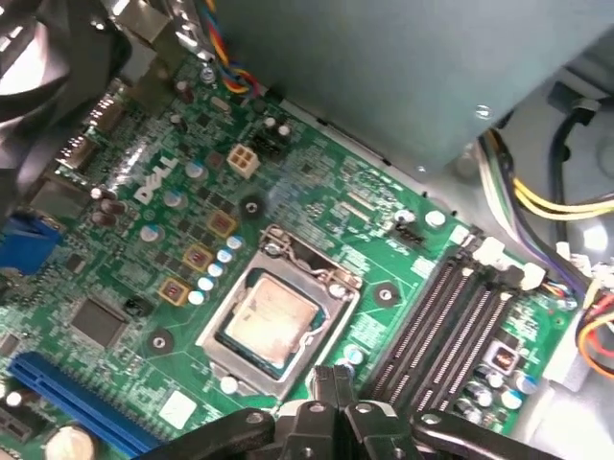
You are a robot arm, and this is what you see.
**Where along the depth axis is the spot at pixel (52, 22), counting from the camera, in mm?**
About 114 mm.

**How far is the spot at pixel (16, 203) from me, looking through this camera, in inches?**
About 5.0 in.

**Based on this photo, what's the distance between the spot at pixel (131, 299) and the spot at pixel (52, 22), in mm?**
About 110 mm.

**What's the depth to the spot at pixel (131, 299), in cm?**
About 17.1 cm.

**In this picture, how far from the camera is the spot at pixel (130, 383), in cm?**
About 17.0 cm.

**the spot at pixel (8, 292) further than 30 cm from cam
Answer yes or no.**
No.

